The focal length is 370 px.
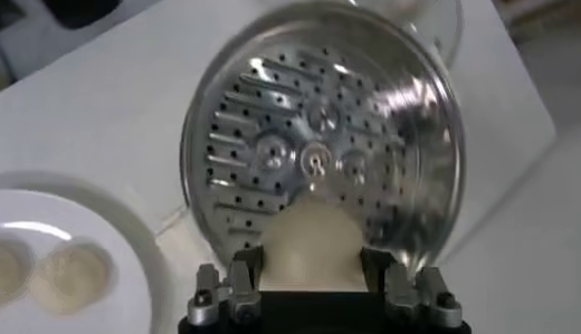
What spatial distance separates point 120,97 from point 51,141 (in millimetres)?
98

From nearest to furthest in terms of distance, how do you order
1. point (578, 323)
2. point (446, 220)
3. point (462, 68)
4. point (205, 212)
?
point (205, 212)
point (446, 220)
point (578, 323)
point (462, 68)

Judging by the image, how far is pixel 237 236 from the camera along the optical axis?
1.255ft

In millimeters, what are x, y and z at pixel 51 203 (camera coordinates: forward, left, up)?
(441, 284, -44)

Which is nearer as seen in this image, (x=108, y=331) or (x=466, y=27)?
(x=108, y=331)

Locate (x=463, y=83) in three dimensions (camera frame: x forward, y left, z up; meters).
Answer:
(0.678, -0.318, 0.154)

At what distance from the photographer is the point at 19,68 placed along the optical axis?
909 millimetres

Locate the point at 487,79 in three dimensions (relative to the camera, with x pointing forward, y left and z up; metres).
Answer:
(0.698, -0.375, 0.165)

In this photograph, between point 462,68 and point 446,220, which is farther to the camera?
point 462,68

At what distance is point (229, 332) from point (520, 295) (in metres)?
0.514

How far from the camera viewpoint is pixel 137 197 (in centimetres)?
49.4

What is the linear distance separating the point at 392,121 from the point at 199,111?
0.231 meters

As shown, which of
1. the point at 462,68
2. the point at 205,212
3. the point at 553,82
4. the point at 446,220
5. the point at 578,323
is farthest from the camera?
the point at 553,82

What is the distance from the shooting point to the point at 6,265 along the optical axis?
41.9 cm

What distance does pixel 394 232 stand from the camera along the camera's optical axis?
0.404 meters

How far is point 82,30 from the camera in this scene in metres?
0.931

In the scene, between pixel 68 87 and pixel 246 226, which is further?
pixel 68 87

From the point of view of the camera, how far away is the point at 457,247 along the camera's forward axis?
0.659 m

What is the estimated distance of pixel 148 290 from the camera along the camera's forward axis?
46.9 cm

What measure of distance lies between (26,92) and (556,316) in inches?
28.02

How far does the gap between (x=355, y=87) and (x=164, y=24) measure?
0.929 ft

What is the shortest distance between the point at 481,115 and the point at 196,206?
58.3 cm

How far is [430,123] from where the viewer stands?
418mm
